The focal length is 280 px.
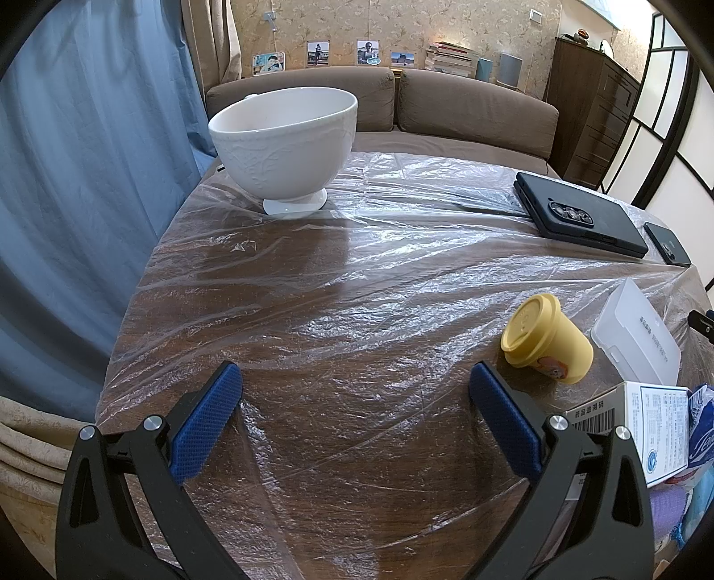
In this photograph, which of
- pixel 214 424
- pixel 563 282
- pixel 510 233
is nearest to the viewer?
pixel 214 424

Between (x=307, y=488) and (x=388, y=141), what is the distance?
1.225 meters

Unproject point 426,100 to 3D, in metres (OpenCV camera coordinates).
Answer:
(0.327, -0.862, 0.990)

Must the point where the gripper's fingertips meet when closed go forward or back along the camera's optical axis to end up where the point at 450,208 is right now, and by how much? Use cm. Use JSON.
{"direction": "forward", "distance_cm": 3.2}

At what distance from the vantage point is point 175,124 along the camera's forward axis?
72.7 cm

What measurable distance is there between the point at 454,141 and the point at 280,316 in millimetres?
1315

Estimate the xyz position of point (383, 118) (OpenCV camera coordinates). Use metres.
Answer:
(0.135, -0.783, 1.064)

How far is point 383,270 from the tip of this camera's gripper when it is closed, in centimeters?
4.7

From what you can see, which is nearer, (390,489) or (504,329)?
(390,489)

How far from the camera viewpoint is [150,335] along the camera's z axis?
0.110 metres

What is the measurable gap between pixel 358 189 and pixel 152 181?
89.1 centimetres

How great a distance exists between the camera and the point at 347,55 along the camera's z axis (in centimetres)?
96.4

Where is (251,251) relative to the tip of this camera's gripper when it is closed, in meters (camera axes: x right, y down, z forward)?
(-0.056, -0.056, 0.010)

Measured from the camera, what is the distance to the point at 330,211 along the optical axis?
0.159 meters

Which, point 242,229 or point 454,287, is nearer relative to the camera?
point 454,287

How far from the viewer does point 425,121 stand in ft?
3.491

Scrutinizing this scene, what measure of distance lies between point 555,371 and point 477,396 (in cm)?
3.5

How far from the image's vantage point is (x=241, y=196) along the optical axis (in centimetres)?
17.1

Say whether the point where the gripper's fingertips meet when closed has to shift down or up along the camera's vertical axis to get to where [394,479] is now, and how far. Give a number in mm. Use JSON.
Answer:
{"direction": "down", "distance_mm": 32}

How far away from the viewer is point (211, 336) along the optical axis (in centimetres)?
11.1

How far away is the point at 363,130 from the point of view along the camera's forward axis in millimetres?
1105

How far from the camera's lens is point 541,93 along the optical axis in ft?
3.309

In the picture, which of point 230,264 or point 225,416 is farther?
point 230,264

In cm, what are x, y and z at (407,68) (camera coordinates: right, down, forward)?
(26.5, -111.0, 101.2)

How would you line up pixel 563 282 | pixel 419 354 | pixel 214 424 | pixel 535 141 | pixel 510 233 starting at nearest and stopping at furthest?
1. pixel 214 424
2. pixel 419 354
3. pixel 563 282
4. pixel 510 233
5. pixel 535 141

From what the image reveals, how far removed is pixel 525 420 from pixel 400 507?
5.2 centimetres
